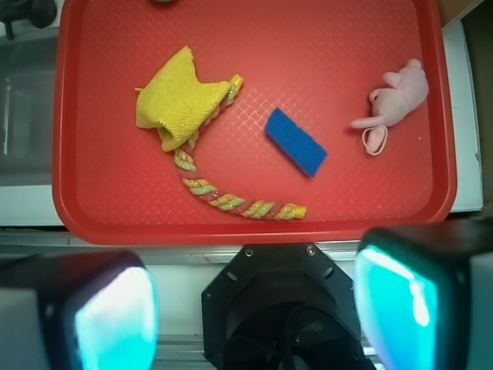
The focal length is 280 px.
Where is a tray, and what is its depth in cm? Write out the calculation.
Pixel: (255, 227)
Edge pixels: (55, 104), (449, 104)
Apparent size = 449 − 55 = 394 px
Real size ≈ 39.9 cm
Distance from the camera = focal length × real size ÷ apparent size = 280 × 39.9 ÷ 394 = 28.4 cm
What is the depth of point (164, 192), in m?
0.279
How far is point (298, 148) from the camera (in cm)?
26.7
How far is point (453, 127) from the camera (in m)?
0.275
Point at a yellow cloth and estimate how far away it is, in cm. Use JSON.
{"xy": [180, 98], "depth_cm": 25.1}
